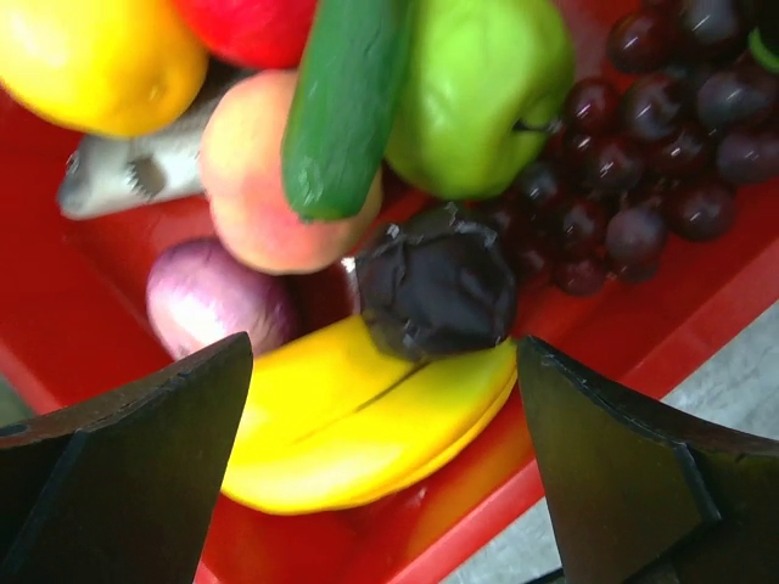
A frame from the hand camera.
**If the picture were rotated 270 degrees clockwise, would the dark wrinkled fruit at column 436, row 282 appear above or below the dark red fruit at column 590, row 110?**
below

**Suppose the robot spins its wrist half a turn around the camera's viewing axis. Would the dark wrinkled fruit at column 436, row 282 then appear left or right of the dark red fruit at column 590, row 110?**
right

